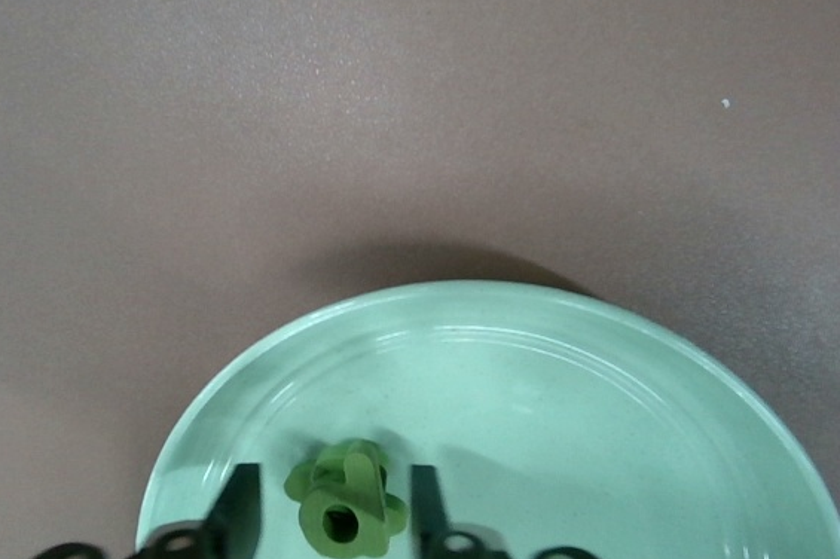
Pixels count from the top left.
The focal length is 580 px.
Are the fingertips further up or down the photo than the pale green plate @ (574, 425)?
down
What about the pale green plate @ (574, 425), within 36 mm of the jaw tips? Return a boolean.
false
